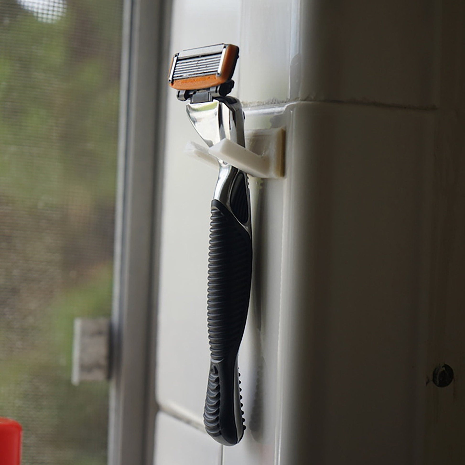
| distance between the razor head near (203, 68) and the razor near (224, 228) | 0.06m |
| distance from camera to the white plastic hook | 0.37m |
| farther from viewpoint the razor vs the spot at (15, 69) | The spot at (15, 69) |
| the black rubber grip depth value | 0.37m |
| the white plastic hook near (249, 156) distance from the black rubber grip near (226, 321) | 0.06m |
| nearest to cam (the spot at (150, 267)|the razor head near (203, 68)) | The razor head near (203, 68) |
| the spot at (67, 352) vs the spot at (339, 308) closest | The spot at (339, 308) |
